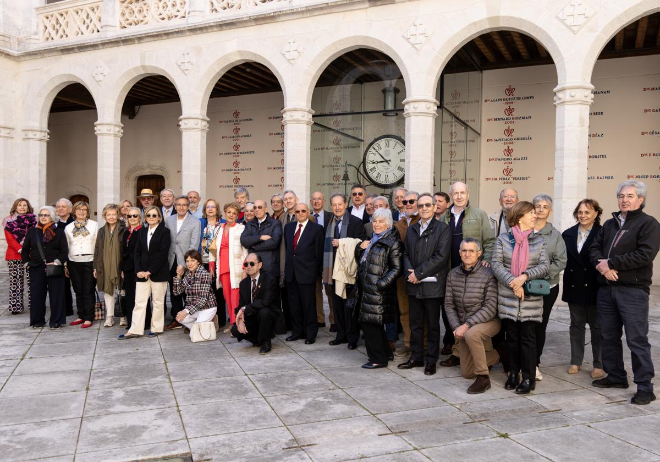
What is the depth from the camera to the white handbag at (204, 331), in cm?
614.5
